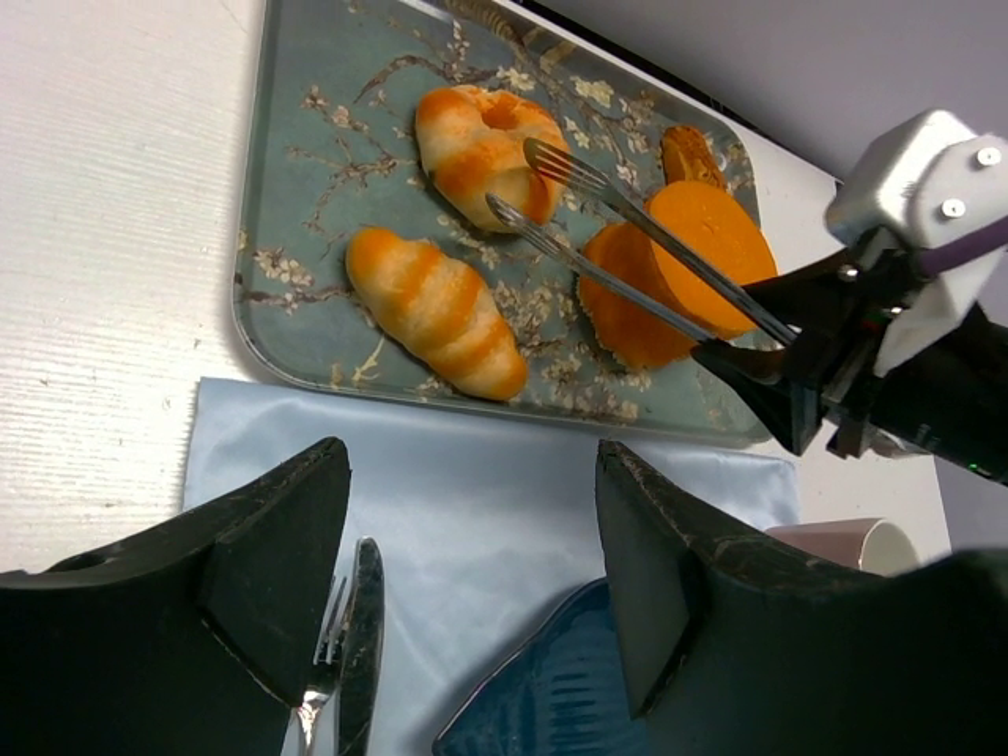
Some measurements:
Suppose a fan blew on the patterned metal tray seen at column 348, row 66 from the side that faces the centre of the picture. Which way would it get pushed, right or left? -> left
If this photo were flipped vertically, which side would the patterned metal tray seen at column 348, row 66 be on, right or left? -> left
